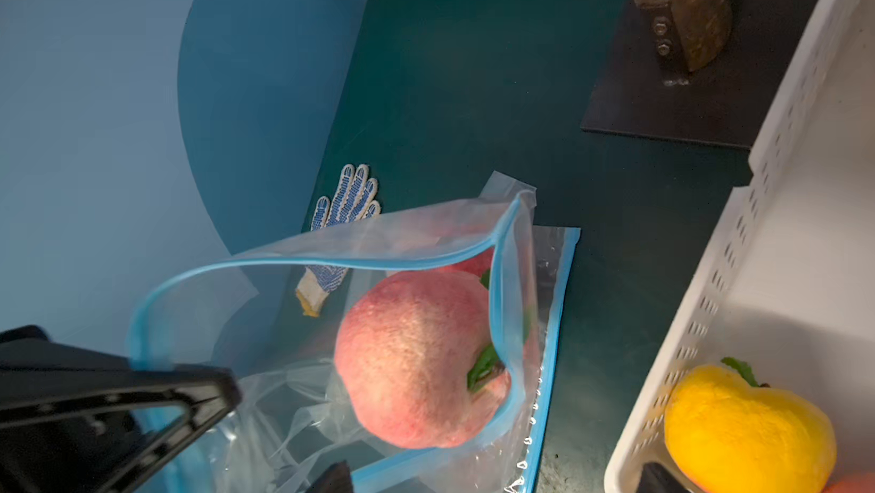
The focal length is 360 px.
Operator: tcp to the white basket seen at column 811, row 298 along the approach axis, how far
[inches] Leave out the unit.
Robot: 5
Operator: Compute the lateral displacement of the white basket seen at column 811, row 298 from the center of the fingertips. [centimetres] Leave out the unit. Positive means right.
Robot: +20
